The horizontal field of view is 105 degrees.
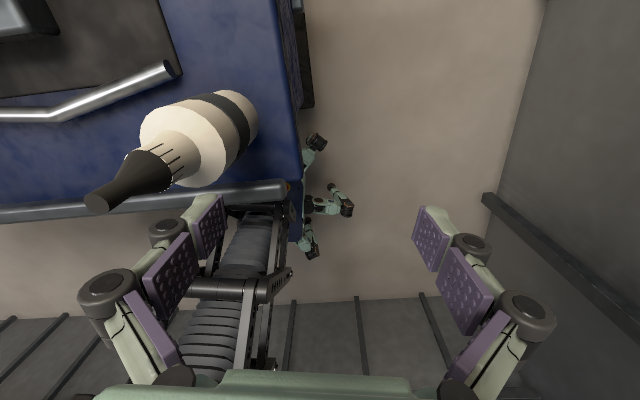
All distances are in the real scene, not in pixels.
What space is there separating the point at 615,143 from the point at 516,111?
456mm

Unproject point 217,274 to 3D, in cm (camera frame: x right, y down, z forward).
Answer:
(-29.5, 21.4, 71.2)

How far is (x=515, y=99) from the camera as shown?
1134 mm

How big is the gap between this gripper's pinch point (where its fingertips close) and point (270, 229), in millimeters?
787

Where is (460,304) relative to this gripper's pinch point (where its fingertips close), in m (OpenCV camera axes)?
(0.053, 0.031, -0.046)

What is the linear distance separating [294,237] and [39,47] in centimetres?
96.1

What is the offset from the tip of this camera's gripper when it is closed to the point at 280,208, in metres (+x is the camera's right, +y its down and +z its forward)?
(-0.128, 0.019, 0.662)

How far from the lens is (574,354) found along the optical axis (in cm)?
97.4

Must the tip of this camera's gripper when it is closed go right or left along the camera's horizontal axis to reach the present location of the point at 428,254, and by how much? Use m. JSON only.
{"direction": "right", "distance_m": 0.053}

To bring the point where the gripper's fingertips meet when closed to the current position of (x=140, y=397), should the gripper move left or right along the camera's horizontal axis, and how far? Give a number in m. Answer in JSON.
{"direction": "left", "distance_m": 0.030}

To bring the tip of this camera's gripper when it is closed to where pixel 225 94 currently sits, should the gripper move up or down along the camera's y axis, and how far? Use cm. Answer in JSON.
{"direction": "up", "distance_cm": 15.4}

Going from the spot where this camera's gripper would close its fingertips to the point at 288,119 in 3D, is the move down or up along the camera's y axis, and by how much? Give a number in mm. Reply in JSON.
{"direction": "up", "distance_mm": 137}

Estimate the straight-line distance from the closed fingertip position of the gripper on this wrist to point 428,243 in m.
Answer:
0.057

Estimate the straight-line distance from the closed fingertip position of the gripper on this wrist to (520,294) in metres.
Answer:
0.090

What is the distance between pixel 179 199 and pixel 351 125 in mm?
974

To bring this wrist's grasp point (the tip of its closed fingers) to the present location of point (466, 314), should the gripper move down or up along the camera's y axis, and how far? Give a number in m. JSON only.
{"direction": "down", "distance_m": 0.033}

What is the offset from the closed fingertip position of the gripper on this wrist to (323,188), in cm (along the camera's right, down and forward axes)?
(1.9, -7.3, 123.9)

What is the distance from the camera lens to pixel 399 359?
1442 millimetres

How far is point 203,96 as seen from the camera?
29.3 cm

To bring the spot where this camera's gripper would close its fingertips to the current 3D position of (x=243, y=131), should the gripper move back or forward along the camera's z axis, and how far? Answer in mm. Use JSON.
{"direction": "forward", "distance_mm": 177}
